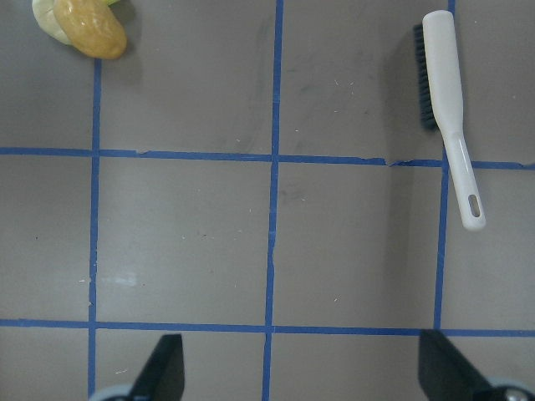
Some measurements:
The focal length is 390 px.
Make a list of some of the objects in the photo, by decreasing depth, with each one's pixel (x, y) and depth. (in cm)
1. pale green vegetable: [48, 16]; 49.3 cm
2. white brush: [441, 100]; 47.8 cm
3. brown potato: [91, 27]; 45.7 cm

